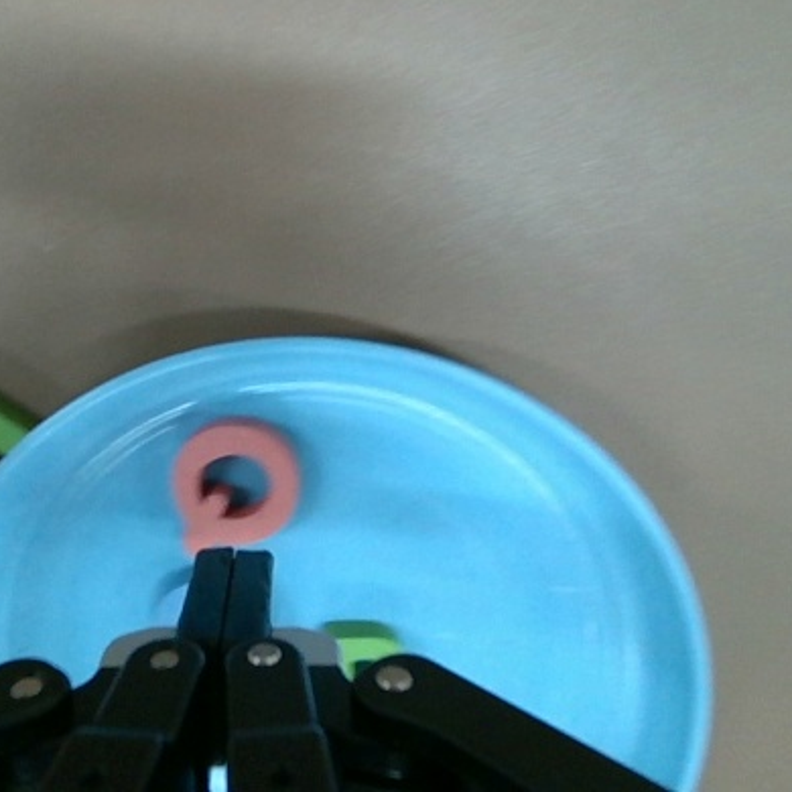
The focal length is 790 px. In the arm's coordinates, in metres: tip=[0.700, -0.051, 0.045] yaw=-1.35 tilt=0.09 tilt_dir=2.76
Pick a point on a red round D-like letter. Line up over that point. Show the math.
Red round D-like letter: at (232, 480)
Spot straight below the gripper: (249, 510)
Gap right in the image ≈ -0.005 m
Gap up in the image ≈ 0.007 m
Image right, in the arm's axes = (cos(yaw), sin(yaw)) = (cos(-1.35), sin(-1.35)) = (0.219, -0.976)
Image up, in the arm's axes = (-sin(yaw), cos(yaw)) = (0.976, 0.219)
Move = gap right × image right + gap up × image up = -0.005 × (0.219, -0.976) + 0.007 × (0.976, 0.219) = (0.006, 0.006) m
New position = tip + move = (0.700, -0.051) + (0.006, 0.006) = (0.706, -0.045) m
Length of the move = √(0.006² + 0.006²) = 0.008 m
Already lined up (within 0.02 m)? 0.008 < 0.02, so yes
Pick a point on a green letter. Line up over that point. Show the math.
Green letter: at (362, 642)
Spot straight below the gripper: (249, 510)
Gap right in the image ≈ 0.030 m
Gap up in the image ≈ -0.037 m
Image right, in the arm's axes = (cos(yaw), sin(yaw)) = (cos(-1.35), sin(-1.35)) = (0.219, -0.976)
Image up, in the arm's axes = (-sin(yaw), cos(yaw)) = (0.976, 0.219)
Move = gap right × image right + gap up × image up = 0.030 × (0.219, -0.976) + (-0.037) × (0.976, 0.219) = (-0.030, -0.037) m
New position = tip + move = (0.700, -0.051) + (-0.030, -0.037) = (0.670, -0.088) m
Length of the move = √((-0.030)² + (-0.037)²) = 0.048 m
Already lined up (within 0.02 m)? 0.048 ≥ 0.02, so no
